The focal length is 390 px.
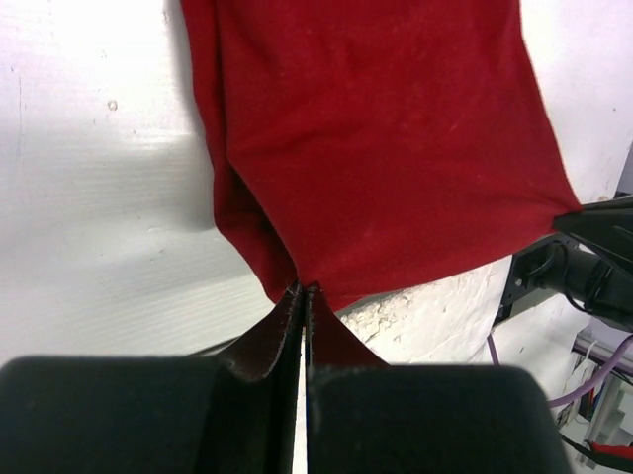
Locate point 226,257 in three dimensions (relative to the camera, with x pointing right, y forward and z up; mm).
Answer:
(-58, 232, -10)

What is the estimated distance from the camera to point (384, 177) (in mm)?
235

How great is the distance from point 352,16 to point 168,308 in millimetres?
193

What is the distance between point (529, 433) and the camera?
31 millimetres

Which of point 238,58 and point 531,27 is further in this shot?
point 531,27

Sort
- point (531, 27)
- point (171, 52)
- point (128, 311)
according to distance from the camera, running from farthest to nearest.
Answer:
point (531, 27) > point (128, 311) > point (171, 52)

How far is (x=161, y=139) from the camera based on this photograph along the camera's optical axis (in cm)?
18.8

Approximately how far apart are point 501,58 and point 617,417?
1515mm

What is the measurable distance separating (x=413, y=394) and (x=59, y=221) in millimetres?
191

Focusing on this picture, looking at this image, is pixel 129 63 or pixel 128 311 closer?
pixel 129 63

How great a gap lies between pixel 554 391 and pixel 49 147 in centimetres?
96.7

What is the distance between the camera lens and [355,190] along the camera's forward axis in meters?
0.22

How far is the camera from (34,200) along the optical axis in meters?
0.17

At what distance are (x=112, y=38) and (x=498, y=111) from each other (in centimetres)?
23.1

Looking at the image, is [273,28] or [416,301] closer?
[273,28]

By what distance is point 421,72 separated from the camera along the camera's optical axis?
0.783ft

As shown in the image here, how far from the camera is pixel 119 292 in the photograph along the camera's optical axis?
7.88 inches

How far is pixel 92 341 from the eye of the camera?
0.20 metres

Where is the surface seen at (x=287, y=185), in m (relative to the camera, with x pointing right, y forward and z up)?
(-0.018, 0.199, 0.028)

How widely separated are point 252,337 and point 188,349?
16.6cm

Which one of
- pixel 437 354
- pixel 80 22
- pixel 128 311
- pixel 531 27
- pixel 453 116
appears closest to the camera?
pixel 80 22

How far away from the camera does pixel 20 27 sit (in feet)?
0.48

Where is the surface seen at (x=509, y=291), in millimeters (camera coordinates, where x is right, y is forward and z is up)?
(234, 480, -65)
